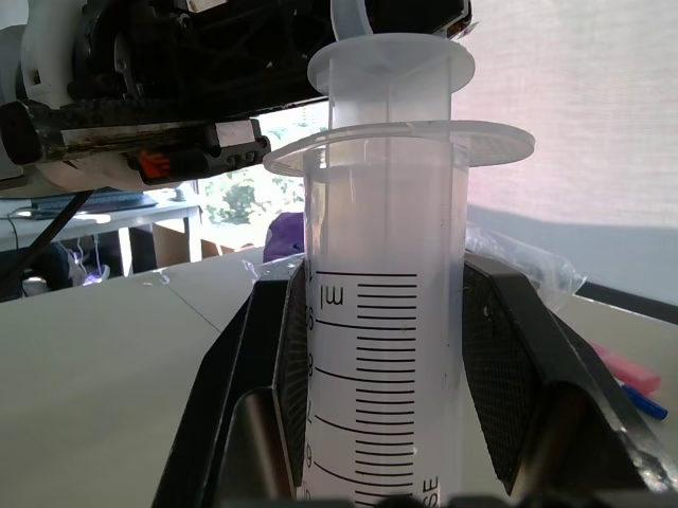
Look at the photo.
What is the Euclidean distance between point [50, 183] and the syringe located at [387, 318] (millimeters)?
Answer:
I get 136 millimeters.
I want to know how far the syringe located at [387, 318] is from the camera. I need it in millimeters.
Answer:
Its depth is about 82 millimeters.
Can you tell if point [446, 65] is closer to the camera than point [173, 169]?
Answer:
Yep.
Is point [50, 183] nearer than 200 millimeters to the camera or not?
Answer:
Yep.
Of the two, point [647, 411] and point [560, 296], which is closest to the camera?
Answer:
The closer one is point [647, 411].
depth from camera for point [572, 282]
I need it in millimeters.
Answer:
Maybe 440 millimeters.
